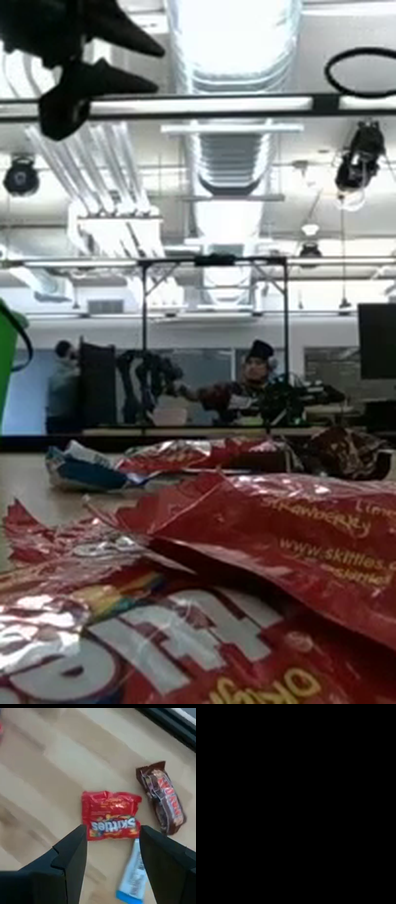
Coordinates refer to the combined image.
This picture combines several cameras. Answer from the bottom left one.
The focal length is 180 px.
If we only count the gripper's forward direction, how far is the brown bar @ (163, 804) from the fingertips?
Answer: 11.6 cm
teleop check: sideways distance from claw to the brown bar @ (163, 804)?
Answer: Right by 6.8 cm
